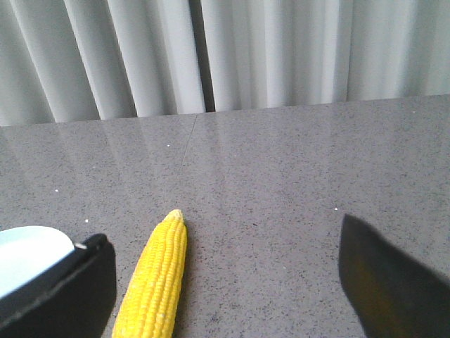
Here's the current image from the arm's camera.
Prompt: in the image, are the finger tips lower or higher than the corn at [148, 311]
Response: Higher.

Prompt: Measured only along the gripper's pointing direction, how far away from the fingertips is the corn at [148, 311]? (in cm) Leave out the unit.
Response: 13.5

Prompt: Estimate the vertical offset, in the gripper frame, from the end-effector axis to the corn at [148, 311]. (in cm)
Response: down 15.4

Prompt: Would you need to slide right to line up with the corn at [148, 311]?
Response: No.

